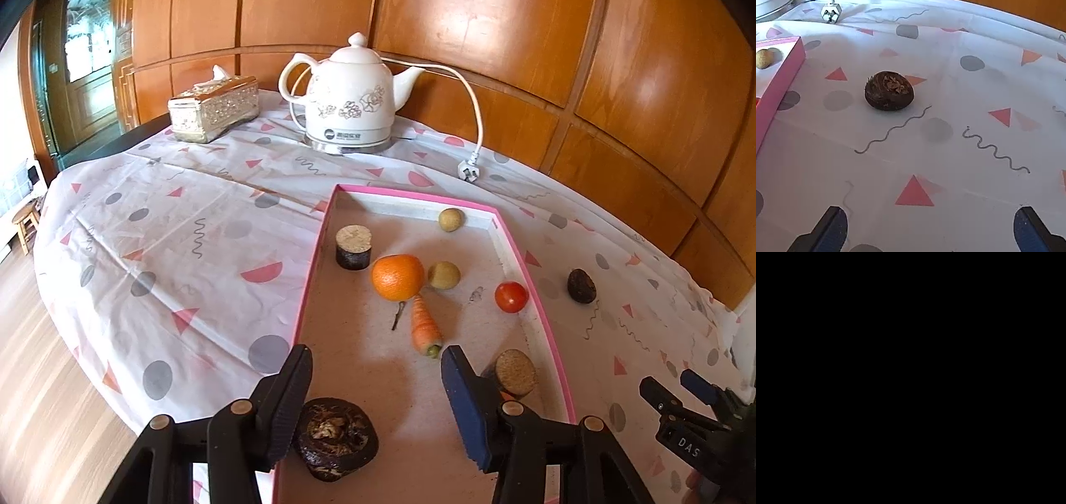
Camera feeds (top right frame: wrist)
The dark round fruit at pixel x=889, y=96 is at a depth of 227 mm.
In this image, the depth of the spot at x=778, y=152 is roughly 197 mm.
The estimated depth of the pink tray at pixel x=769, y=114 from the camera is 214 mm.
